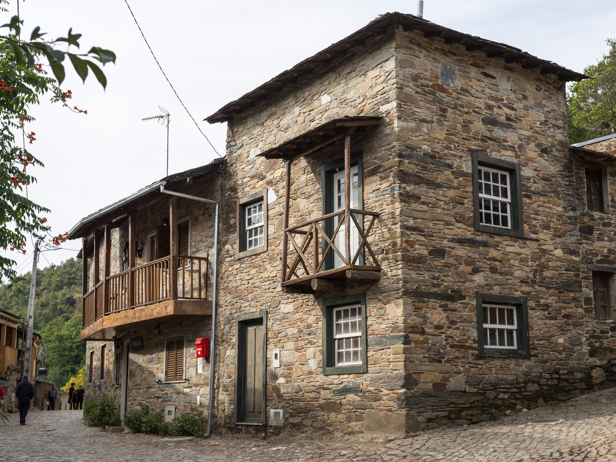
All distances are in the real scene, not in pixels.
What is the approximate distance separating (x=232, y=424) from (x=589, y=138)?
19826 mm

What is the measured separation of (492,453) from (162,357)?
9.60 m

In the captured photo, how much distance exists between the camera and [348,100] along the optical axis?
11.8 meters

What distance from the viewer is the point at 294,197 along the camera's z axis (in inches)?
503

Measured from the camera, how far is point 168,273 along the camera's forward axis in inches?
558

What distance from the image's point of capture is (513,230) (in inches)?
458

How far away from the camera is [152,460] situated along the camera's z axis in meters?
10.0

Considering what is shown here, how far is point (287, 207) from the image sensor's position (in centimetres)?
1176

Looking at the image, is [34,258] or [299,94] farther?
[34,258]

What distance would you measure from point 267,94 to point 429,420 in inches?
290

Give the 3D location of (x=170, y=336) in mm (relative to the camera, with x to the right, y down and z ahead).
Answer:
(-3277, 2508, 15685)

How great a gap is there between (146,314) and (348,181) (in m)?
6.06

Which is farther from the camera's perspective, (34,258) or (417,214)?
(34,258)

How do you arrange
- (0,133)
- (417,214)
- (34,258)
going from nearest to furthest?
(0,133) < (417,214) < (34,258)

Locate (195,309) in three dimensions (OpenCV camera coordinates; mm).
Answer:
(-2382, 1656, 14007)

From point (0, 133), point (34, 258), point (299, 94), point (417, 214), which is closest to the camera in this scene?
point (0, 133)

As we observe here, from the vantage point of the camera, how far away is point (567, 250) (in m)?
12.3

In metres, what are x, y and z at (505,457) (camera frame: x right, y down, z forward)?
(2.39, 2.74, 7.97)

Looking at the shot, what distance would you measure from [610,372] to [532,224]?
3.27 m

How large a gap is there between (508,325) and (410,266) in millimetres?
2351

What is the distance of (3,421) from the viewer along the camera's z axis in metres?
19.8

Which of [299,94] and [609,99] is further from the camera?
[609,99]

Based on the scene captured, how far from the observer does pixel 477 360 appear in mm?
10710
